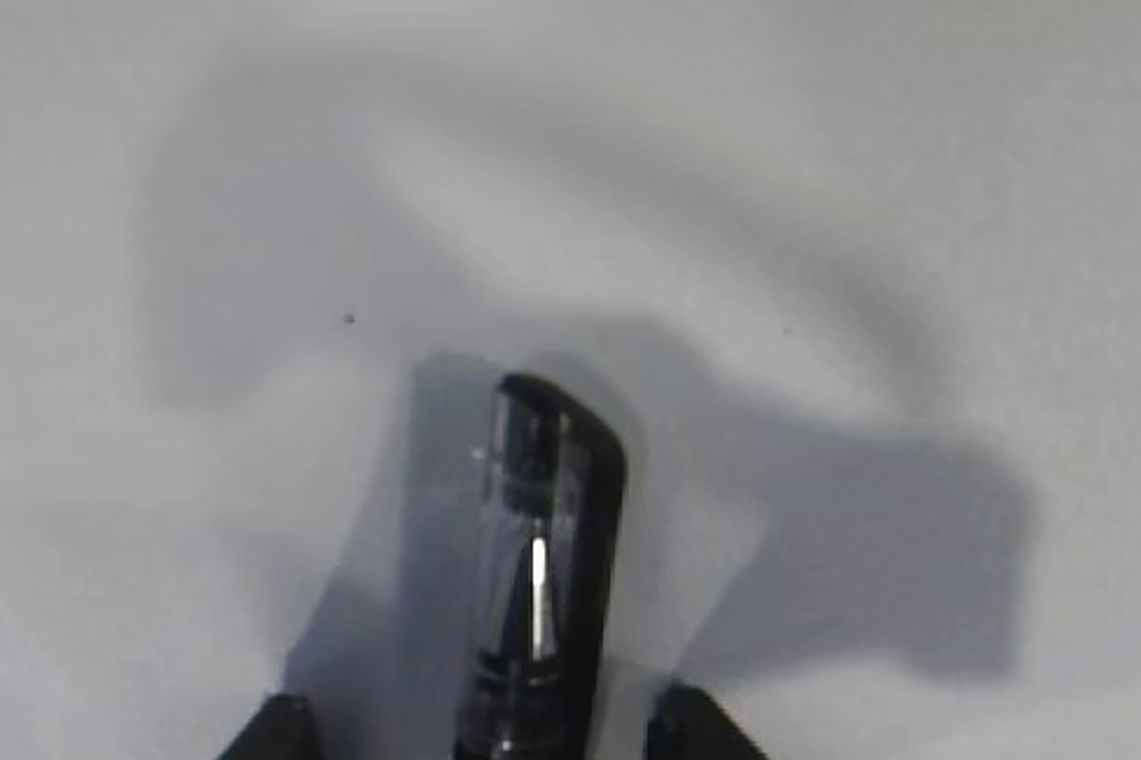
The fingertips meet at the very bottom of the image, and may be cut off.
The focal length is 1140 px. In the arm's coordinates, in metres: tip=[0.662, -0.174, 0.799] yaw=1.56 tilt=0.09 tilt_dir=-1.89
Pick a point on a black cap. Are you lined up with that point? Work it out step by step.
Black cap: at (531, 602)
Spot straight below the gripper: (478, 726)
Error right in the picture ≈ 0.006 m
Error up in the picture ≈ 0.018 m
Picture right, in the arm's axes = (cos(yaw), sin(yaw)) = (cos(1.56), sin(1.56)) = (0.011, 1.000)
Picture up, in the arm's axes = (-sin(yaw), cos(yaw)) = (-1.000, 0.011)
Move = error right × picture right + error up × picture up = 0.006 × (0.011, 1.000) + 0.018 × (-1.000, 0.011) = (-0.018, 0.006) m
New position = tip + move = (0.662, -0.174) + (-0.018, 0.006) = (0.644, -0.168) m
Distance to move = √((-0.018)² + 0.006²) = 0.019 m
Lined up (within 0.02 m)? 0.019 < 0.02, so yes
